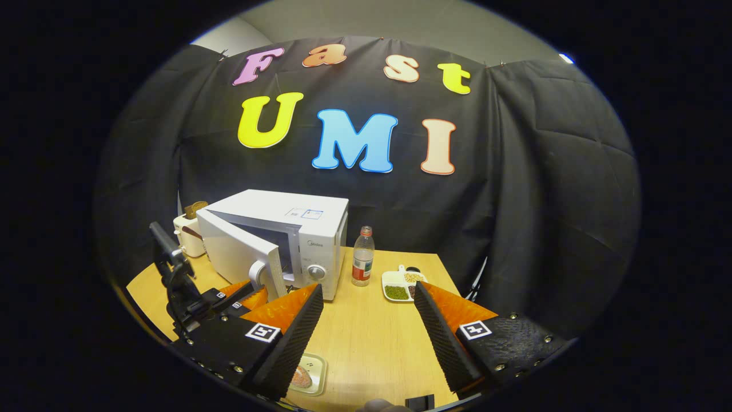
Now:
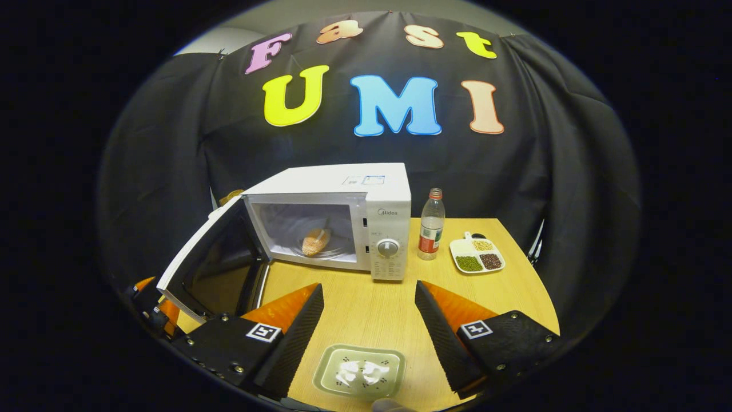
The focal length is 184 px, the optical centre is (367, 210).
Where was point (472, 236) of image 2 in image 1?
[406, 268]
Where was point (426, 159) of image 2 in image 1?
[373, 195]
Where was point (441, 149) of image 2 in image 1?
[390, 186]
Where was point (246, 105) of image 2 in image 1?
[224, 118]
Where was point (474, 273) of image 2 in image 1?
[400, 301]
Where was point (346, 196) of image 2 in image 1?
[285, 226]
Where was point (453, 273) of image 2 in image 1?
[381, 300]
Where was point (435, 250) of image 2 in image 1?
[366, 279]
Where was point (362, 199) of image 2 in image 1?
[297, 231]
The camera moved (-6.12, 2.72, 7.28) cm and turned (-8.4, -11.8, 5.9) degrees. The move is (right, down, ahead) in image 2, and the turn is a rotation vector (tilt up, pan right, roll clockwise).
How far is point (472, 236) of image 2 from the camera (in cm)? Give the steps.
In image 1: (406, 268)
Lens distortion: too large to triangulate
Estimated depth: about 54.2 cm
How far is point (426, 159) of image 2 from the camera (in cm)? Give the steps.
In image 1: (373, 195)
Lens distortion: too large to triangulate
Estimated depth: about 64.4 cm
